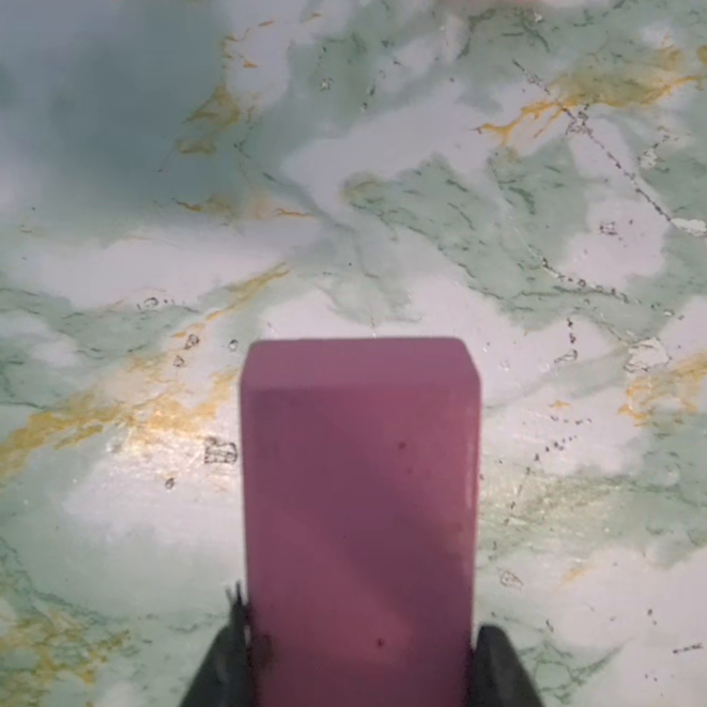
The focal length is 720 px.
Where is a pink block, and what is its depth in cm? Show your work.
Position in the image: (360, 414)
Endpoints: (249, 587), (472, 583)
Span in the image = sqrt((472 - 249)**2 + (587 - 583)**2) = 223 px
True span ~ 2.6 cm
Depth = focal length * true span / span in the image = 720 * 2.6 / 223 = 8.4 cm
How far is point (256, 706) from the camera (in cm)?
8.7
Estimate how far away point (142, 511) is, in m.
0.195
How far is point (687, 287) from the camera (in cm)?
20.5
